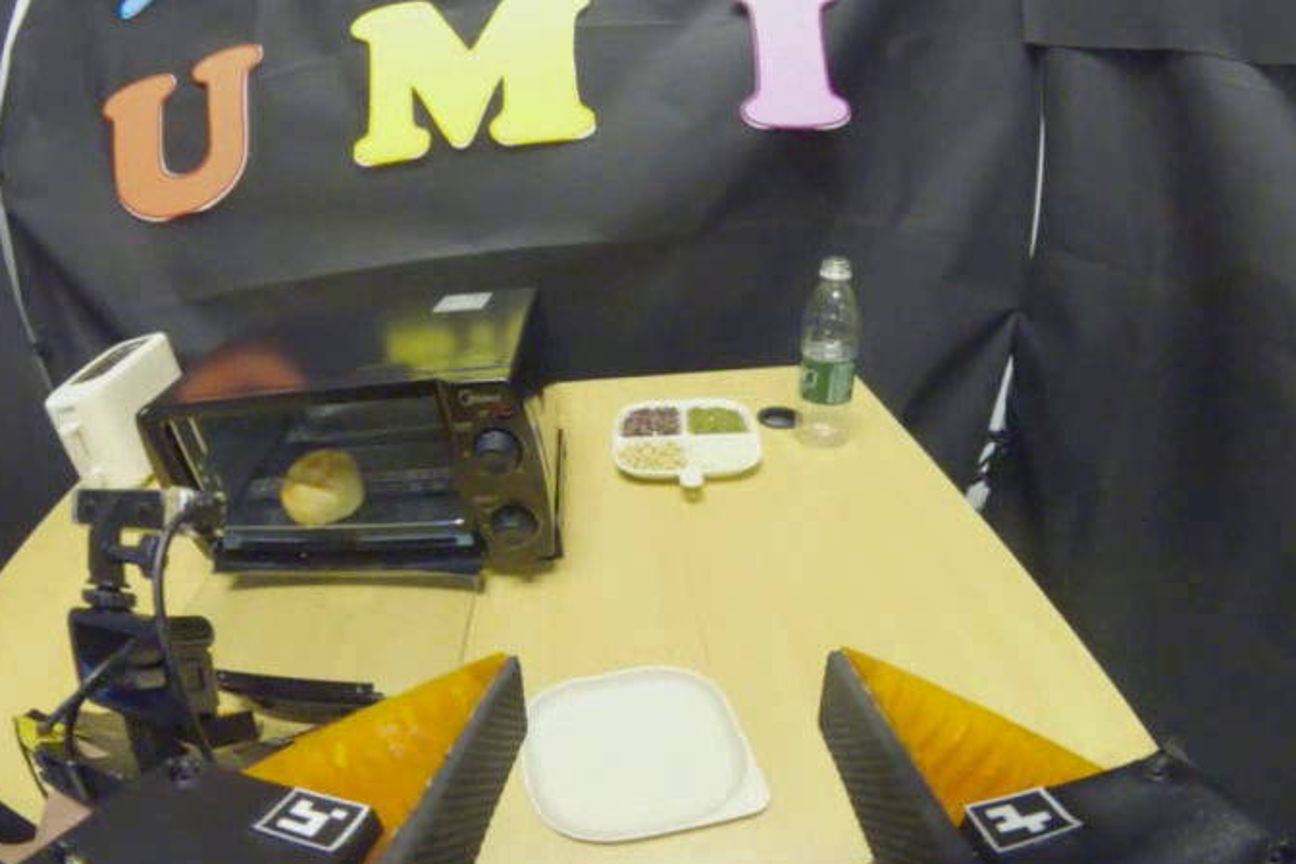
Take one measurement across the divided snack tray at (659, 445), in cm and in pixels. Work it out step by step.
Real size: about 15.0 cm
Edges: (613, 443), (759, 443)
Size in the image = 759 - 613 = 146 px
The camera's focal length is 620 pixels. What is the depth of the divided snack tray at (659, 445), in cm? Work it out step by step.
Distance = focal length * real size / size in the image = 620 * 15.0 / 146 = 63.7 cm
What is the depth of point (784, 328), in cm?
94.5
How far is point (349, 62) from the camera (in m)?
0.674
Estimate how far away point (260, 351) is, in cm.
48.6
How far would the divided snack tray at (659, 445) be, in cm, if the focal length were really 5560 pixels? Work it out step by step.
Distance = focal length * real size / size in the image = 5560 * 15.0 / 146 = 571.2 cm
